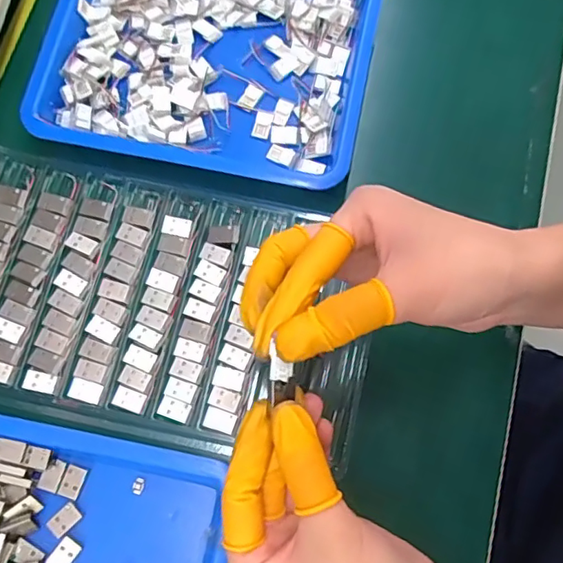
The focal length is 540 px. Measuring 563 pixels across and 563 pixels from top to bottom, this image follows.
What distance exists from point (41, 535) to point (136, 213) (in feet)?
0.66

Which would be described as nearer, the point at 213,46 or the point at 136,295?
the point at 136,295

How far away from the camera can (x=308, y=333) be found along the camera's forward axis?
21.6 cm

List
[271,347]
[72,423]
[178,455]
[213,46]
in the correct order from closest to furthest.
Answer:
[271,347] < [178,455] < [72,423] < [213,46]

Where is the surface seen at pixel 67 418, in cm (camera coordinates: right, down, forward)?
(-13.1, 8.4, 33.0)

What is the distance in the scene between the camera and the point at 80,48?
1.283ft

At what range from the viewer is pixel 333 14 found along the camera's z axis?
0.41 metres

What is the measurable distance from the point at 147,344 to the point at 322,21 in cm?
26.1

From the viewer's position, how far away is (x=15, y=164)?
37.6cm

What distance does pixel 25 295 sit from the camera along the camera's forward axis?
13.64 inches

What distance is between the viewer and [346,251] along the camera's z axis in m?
0.24

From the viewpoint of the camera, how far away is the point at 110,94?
386 mm

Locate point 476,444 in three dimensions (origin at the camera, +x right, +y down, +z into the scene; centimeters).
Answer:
(11.9, 10.0, 32.1)

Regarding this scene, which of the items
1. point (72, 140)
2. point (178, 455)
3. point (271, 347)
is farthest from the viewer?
point (72, 140)

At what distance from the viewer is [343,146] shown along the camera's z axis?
14.35 inches

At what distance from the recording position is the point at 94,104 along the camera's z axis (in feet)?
1.26

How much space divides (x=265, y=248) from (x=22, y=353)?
18.2cm

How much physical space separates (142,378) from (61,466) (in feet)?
0.22

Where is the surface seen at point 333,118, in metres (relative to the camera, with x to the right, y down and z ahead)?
(0.036, -0.111, 0.385)

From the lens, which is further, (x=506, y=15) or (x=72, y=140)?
(x=506, y=15)

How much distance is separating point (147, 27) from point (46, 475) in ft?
1.03

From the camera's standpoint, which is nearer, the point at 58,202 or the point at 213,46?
the point at 58,202

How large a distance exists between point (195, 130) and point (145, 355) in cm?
15.9
